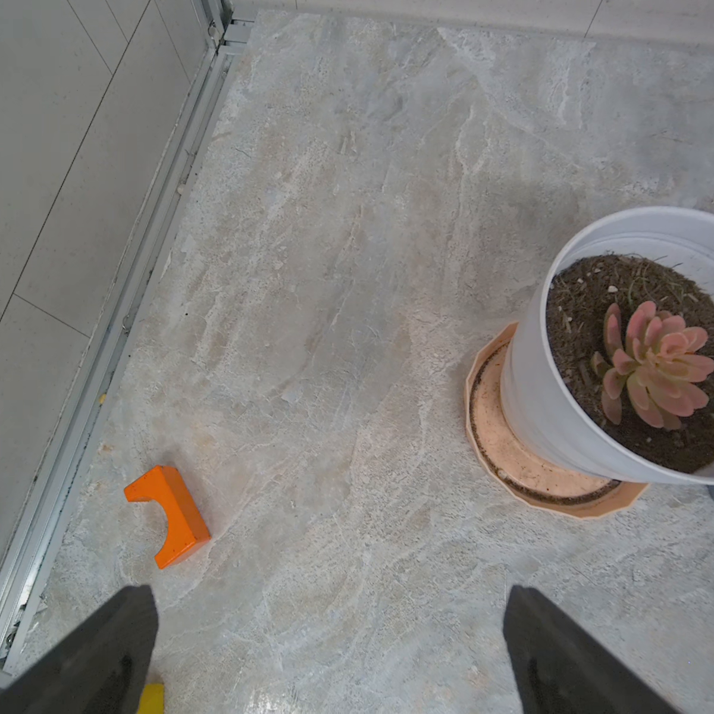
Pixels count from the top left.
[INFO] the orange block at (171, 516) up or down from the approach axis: down
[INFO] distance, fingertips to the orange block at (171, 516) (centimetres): 20.9
